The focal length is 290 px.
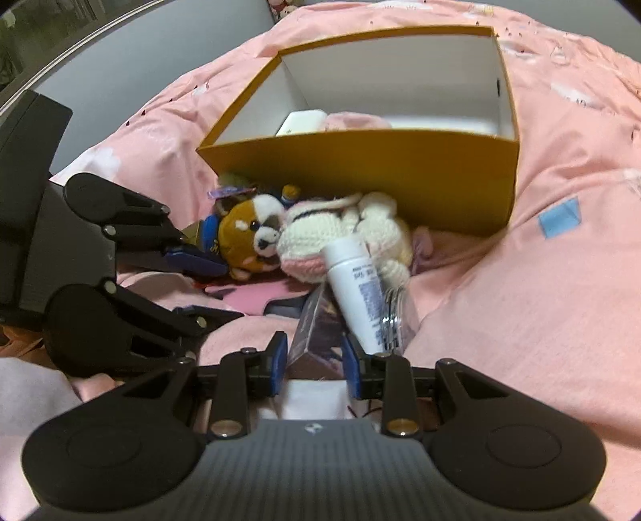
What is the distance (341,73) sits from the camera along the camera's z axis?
359 mm

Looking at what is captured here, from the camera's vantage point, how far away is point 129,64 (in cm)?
103.5

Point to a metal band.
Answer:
(390, 316)

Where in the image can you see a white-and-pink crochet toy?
[320, 237]

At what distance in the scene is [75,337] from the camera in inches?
3.92

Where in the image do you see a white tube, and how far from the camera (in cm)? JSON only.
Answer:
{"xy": [356, 289], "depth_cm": 17.2}

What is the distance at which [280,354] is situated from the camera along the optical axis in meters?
0.114

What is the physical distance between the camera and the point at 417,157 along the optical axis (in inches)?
7.64

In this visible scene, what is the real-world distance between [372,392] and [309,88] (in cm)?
44.6

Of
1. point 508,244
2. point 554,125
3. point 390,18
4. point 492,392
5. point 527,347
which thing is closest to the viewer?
point 492,392

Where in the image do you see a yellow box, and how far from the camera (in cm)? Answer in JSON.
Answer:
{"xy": [381, 176], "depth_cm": 22.7}

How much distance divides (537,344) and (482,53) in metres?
0.335

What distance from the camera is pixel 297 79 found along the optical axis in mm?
393

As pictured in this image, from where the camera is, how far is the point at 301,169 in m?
0.256

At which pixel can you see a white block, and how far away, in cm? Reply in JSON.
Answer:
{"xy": [301, 122], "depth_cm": 38.1}

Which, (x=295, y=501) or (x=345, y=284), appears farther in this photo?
(x=345, y=284)

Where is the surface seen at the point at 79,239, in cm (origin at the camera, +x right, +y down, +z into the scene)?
(-12.5, -1.5, 12.2)

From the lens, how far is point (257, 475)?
0.042 meters

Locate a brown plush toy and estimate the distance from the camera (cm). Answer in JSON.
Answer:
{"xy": [248, 232], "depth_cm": 23.5}

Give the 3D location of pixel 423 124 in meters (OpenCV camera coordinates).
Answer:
(0.135, -0.182, 0.331)

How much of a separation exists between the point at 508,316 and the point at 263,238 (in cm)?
18.1

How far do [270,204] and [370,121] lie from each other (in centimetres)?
16.5
